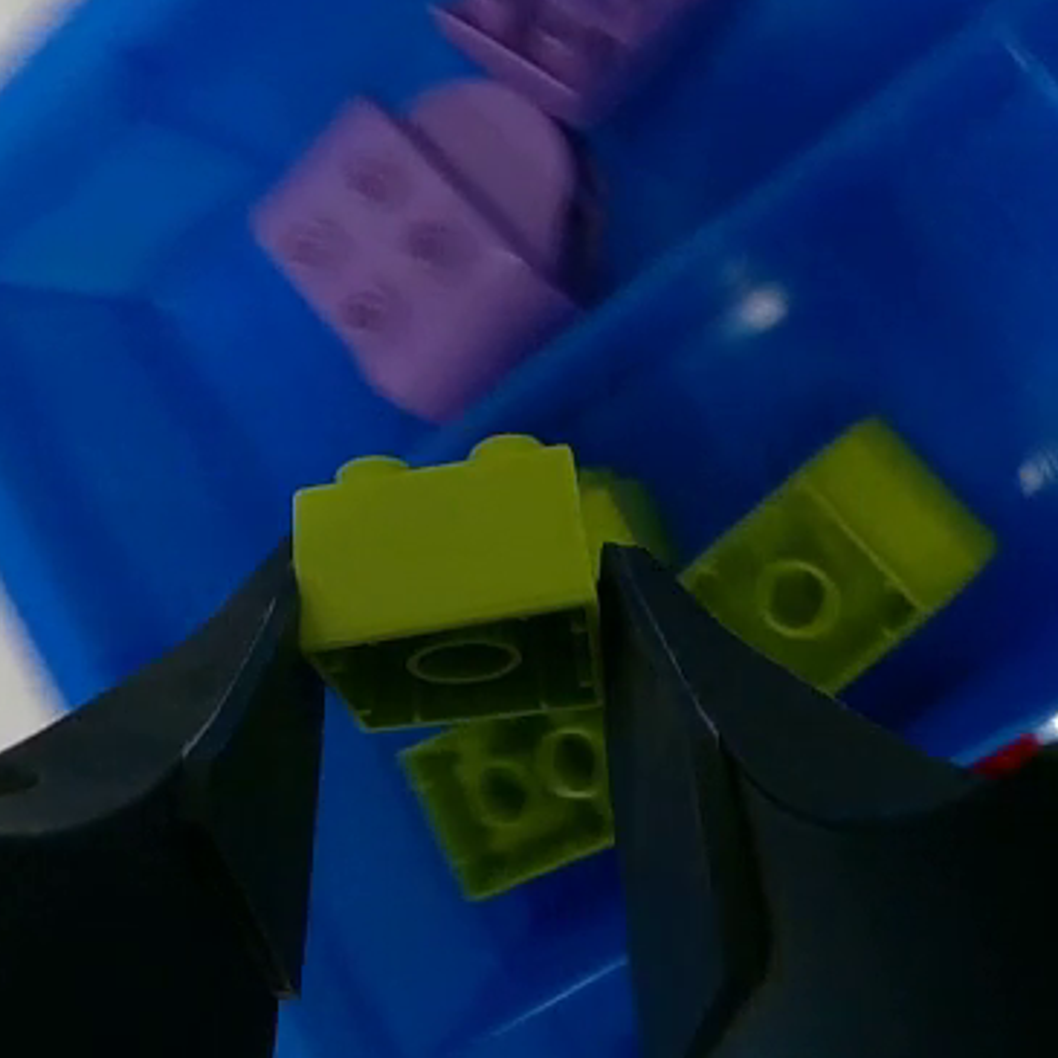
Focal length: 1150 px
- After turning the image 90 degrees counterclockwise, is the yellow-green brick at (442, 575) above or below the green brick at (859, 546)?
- below
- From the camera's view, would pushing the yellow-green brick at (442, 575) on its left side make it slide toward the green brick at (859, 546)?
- yes
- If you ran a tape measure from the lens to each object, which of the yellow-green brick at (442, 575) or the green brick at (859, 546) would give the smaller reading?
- the yellow-green brick
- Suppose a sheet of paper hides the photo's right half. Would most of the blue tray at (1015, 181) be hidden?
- yes
